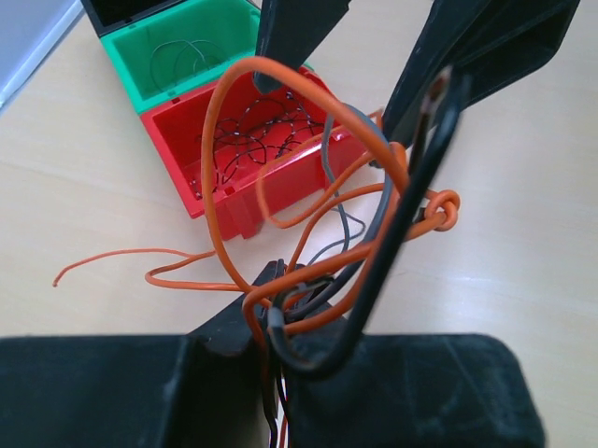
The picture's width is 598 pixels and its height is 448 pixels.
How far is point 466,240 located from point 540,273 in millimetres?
65

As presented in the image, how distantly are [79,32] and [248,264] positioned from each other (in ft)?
1.383

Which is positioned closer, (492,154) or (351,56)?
(492,154)

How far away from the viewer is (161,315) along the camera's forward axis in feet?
1.040

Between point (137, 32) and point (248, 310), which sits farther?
point (137, 32)

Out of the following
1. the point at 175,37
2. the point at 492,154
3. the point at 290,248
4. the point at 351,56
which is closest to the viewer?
the point at 290,248

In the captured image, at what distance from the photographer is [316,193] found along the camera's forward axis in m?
0.358

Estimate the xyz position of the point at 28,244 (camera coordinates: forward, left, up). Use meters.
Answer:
(0.355, 0.269, -0.015)

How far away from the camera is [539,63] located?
134 mm

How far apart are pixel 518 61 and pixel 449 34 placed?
4.4cm

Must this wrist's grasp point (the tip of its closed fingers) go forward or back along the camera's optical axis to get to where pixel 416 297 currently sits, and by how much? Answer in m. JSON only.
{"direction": "forward", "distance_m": 0.161}

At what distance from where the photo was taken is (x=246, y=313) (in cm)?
8.9

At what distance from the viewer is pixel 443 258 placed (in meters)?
0.323

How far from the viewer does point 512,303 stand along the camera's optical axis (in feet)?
0.991

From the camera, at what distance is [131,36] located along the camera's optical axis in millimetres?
367

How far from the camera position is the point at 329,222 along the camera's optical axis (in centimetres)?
34.5

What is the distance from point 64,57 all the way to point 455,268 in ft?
1.748

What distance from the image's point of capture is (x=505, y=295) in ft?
1.002

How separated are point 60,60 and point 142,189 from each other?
24.9cm

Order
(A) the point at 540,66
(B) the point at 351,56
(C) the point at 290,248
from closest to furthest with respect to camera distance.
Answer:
1. (A) the point at 540,66
2. (C) the point at 290,248
3. (B) the point at 351,56

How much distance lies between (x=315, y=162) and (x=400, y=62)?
213mm

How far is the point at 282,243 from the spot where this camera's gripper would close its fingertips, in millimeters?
191

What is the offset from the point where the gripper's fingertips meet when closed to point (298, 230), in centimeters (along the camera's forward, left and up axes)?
(19.5, -0.3, 1.5)

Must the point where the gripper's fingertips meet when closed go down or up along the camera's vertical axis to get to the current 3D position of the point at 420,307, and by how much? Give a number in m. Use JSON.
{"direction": "down", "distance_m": 0.050}

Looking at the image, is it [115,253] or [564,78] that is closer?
[115,253]

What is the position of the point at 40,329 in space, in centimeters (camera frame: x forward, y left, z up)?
(31.8, 23.0, -8.8)

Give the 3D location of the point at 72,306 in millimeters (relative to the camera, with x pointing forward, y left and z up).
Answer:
(325, 206, -70)
